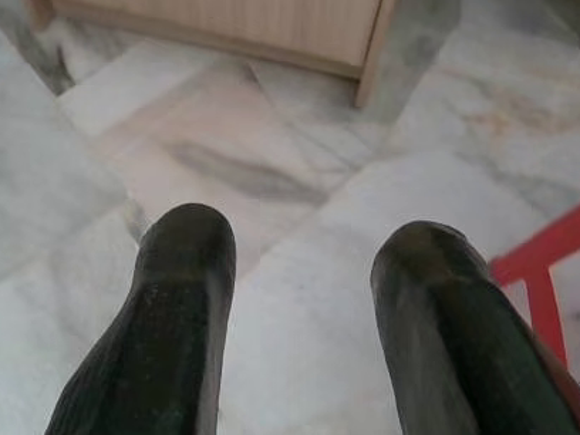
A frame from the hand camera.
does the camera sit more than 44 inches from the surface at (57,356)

Nope

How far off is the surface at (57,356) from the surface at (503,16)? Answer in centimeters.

Around 93.2 centimeters

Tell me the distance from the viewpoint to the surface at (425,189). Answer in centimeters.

Around 87.2 centimeters

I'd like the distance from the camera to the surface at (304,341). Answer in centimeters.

Around 73.9 centimeters

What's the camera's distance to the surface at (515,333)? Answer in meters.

Around 0.069 meters

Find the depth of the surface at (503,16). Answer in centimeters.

Around 105.9 centimeters

